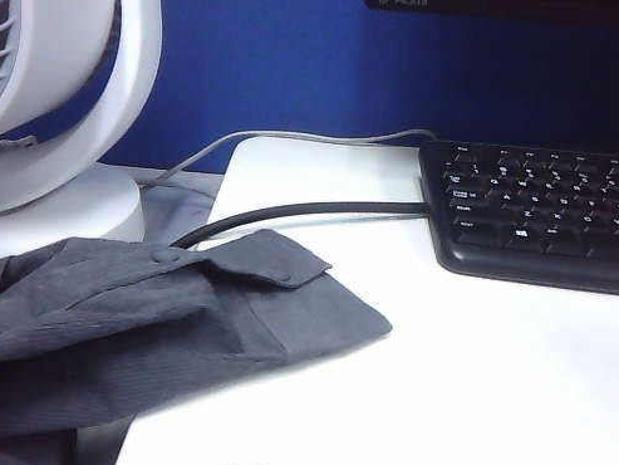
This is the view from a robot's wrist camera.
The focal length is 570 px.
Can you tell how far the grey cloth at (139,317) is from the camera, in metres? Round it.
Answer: Around 0.22m
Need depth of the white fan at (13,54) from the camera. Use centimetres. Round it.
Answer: Around 27cm
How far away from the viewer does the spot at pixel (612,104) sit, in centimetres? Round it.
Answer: Around 54cm
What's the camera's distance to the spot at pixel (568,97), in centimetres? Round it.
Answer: Around 54cm
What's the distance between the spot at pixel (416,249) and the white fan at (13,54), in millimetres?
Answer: Around 248mm
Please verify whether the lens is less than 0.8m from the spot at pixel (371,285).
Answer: Yes
